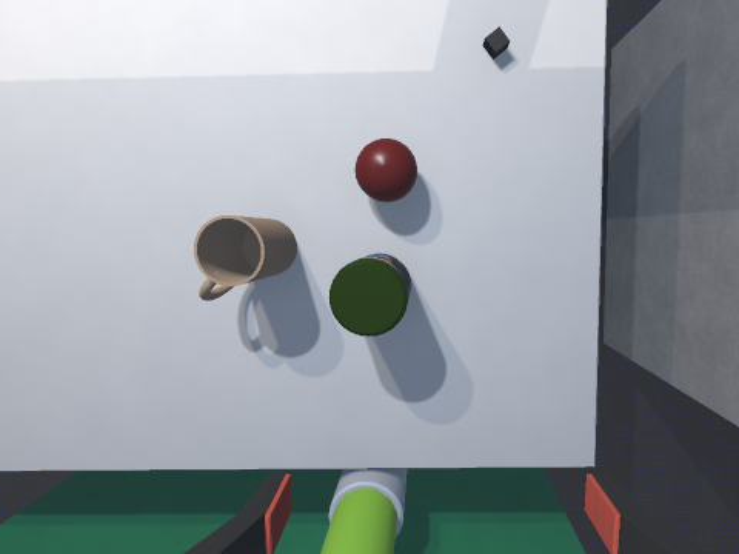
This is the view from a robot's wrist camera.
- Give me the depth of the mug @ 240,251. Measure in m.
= 0.52
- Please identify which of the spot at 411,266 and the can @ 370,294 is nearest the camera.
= can @ 370,294
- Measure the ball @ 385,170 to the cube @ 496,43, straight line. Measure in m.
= 0.19
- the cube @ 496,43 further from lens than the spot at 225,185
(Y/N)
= N
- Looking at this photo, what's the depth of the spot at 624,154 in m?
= 0.95
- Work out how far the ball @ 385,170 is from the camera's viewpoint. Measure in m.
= 0.43
